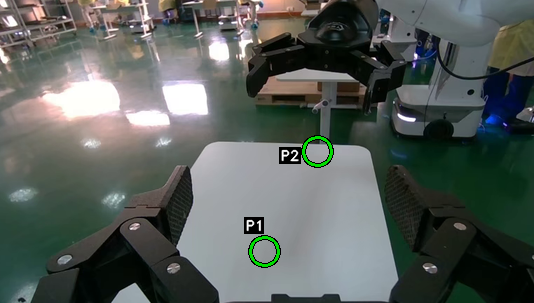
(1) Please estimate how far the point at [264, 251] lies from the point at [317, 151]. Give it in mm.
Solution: Between the point at [264, 251] and the point at [317, 151], the distance is 450 mm.
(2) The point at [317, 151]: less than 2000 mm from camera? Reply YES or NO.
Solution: YES
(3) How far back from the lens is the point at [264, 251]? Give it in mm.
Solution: Seen from the camera, the point at [264, 251] lies at a depth of 684 mm.
